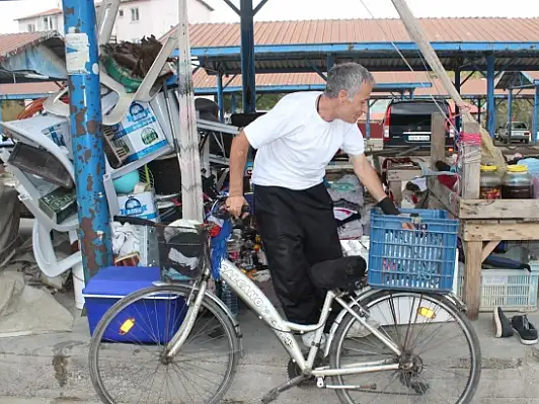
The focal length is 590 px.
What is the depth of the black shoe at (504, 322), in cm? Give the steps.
Edge pixels: (498, 306), (502, 338)
True size across the line of sight ~ 20.6 cm
Size in pixels = sqrt((502 - 498)**2 + (338 - 306)**2) = 32 px
Depth = focal length * true size / size in pixels = 590 * 20.6 / 32 = 379.8 cm
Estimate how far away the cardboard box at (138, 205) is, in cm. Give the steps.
Edge pixels: (118, 205), (157, 205)
True size across the line of sight ~ 29.1 cm
Size in pixels = 157 - 118 = 39 px
Depth = focal length * true size / size in pixels = 590 * 29.1 / 39 = 440.2 cm
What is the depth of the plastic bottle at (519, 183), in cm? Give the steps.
Edge pixels: (517, 164), (517, 198)
True size across the line of sight ~ 23.8 cm
Size in pixels = 198 - 164 = 34 px
Depth = focal length * true size / size in pixels = 590 * 23.8 / 34 = 413.0 cm
